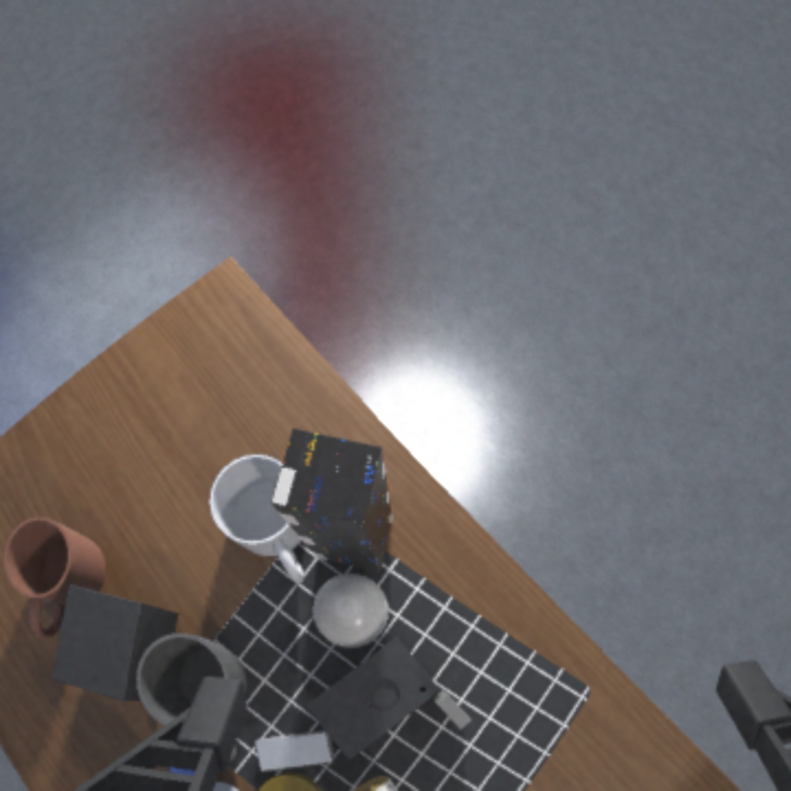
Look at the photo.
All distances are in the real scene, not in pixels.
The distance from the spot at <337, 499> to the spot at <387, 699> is 20.9 cm.
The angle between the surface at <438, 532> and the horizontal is 0°.
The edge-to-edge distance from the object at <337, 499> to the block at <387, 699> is 6.6 cm.
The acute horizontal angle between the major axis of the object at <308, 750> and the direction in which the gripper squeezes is 11°.
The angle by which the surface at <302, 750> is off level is 0°.
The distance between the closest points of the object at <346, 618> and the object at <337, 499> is 1.1 cm.
